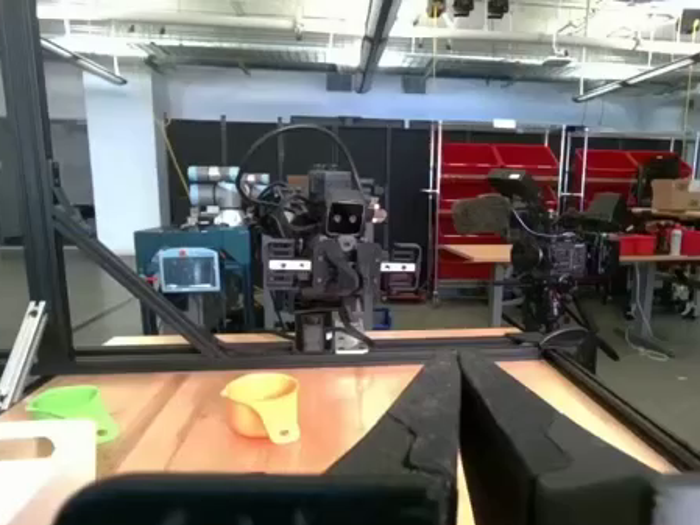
| breadth of the yellow cup (inches) | 3.1 |
